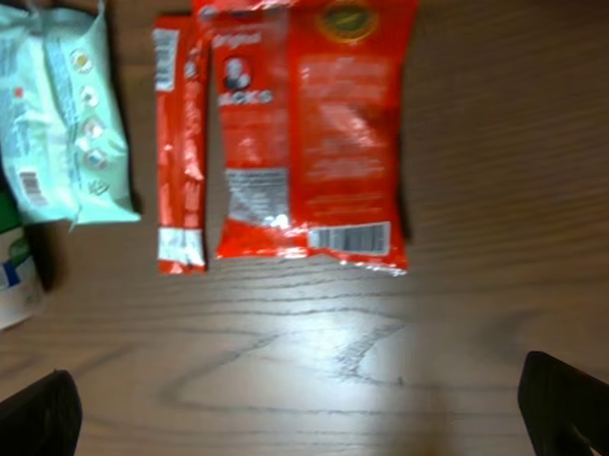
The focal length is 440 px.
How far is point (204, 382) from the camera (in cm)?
32.0
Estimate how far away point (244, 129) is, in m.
0.225
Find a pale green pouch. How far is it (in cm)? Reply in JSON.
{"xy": [65, 146], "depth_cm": 26.0}
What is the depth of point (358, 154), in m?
0.226
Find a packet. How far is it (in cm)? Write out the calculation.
Position in the image: (180, 44)
Opposite edges: (157, 144), (204, 144)
Span in the image = 204 - 157 = 47 px
Physical span: about 2.8 cm
Distance from the camera = focal length * physical span / span in the image = 440 * 2.8 / 47 = 26.2 cm
